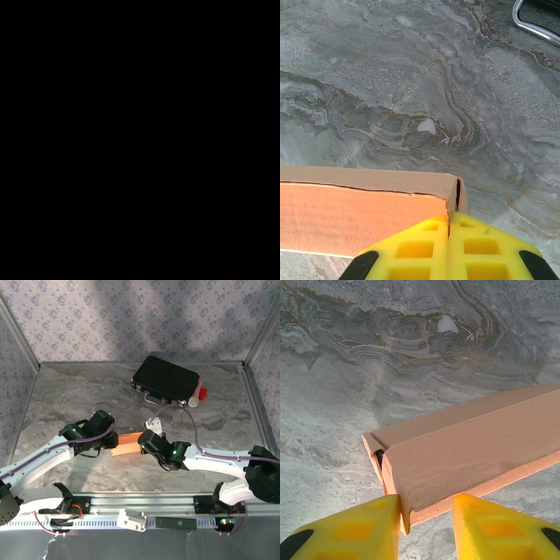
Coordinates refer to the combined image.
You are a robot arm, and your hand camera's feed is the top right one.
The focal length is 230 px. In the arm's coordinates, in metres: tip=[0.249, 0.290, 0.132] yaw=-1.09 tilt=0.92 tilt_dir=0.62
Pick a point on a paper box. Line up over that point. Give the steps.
Paper box: at (346, 215)
Where the gripper would land: (473, 241)
Gap right in the image ≈ -0.045 m
Gap up in the image ≈ 0.005 m
Image right, in the arm's axes = (cos(yaw), sin(yaw)) = (cos(-1.09), sin(-1.09)) = (0.462, -0.887)
Image up, in the arm's axes = (-sin(yaw), cos(yaw)) = (0.887, 0.462)
Move = gap right × image right + gap up × image up = -0.045 × (0.462, -0.887) + 0.005 × (0.887, 0.462) = (-0.016, 0.042) m
Target = tip + move = (0.249, 0.290) + (-0.016, 0.042) = (0.233, 0.332) m
Distance to move = √((-0.016)² + 0.042²) = 0.045 m
Already lined up (within 0.02 m)? 0.045 ≥ 0.02, so no
